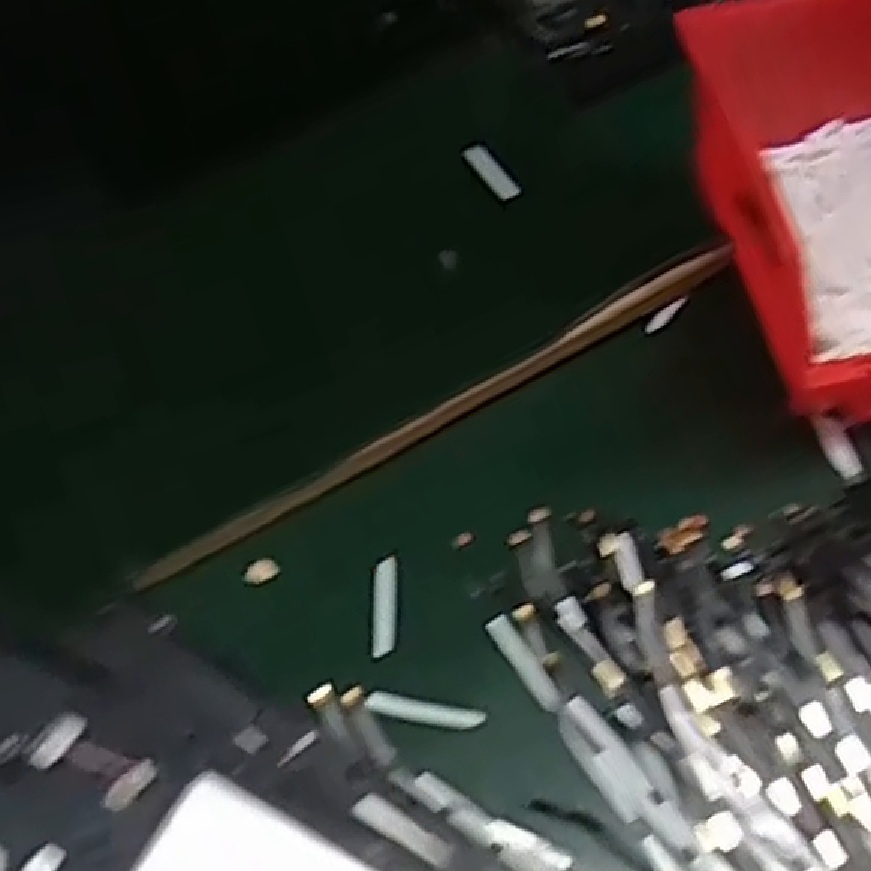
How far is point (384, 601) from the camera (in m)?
0.322
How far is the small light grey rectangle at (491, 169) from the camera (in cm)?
42.1
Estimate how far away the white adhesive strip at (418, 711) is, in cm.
30.4
